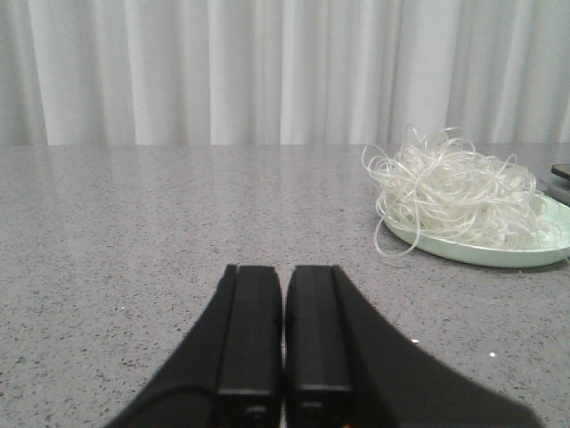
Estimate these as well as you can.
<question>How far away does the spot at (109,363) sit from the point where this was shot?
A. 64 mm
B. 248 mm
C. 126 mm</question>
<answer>B.</answer>
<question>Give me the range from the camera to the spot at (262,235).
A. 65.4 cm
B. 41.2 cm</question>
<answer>B.</answer>
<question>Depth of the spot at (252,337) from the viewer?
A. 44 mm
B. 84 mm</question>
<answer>B.</answer>
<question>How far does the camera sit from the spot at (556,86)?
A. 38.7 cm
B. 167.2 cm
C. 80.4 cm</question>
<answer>C.</answer>
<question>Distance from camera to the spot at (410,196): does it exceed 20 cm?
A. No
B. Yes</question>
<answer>B.</answer>
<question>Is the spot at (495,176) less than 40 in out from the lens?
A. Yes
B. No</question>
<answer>A.</answer>
